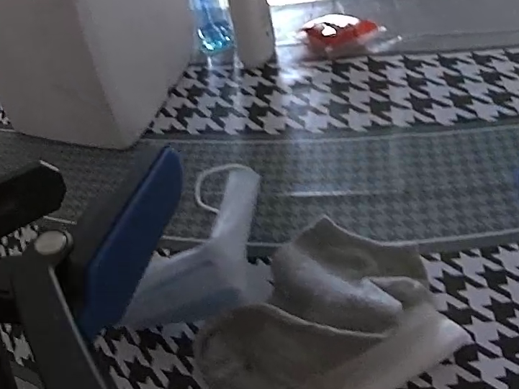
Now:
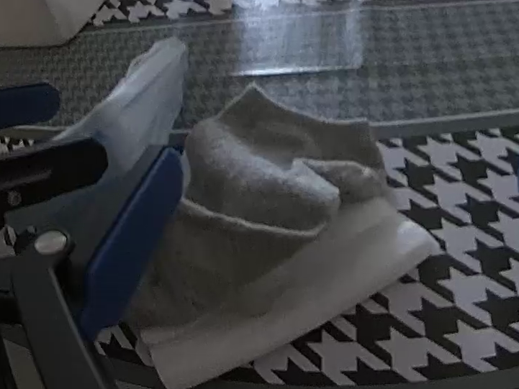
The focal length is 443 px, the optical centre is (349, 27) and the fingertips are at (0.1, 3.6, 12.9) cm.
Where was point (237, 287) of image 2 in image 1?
[322, 373]
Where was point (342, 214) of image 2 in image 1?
[402, 319]
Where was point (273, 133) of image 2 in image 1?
[341, 255]
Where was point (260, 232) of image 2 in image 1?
[345, 336]
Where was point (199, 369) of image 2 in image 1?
out of view
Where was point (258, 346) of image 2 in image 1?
out of view
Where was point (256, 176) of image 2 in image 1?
[340, 294]
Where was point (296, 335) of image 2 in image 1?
out of view
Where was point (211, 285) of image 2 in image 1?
[302, 373]
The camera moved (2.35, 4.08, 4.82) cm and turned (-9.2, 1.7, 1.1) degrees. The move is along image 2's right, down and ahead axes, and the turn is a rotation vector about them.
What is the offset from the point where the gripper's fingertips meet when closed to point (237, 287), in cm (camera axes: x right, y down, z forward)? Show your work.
Match in image 1: (322, 373)
Lens distortion: too large to triangulate
Depth ≈ 12.7 cm
Right of the camera ≈ -3.8 cm
Down from the camera ≈ 8.8 cm
Offset = (right, down, depth) - fingertips = (-3.8, 8.8, 12.7) - (0.1, 3.6, 12.9) = (-3.9, 5.2, -0.2) cm
Between the fingers? no
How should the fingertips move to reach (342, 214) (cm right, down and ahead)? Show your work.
Match in image 1: (402, 319)
Lens distortion: too large to triangulate
Depth ≈ 15.8 cm
Right of the camera ≈ -0.3 cm
Down from the camera ≈ 7.1 cm
Offset = (right, down, depth) - fingertips = (-0.3, 7.1, 15.8) - (0.1, 3.6, 12.9) = (-0.4, 3.5, 2.9) cm
Between the fingers? no
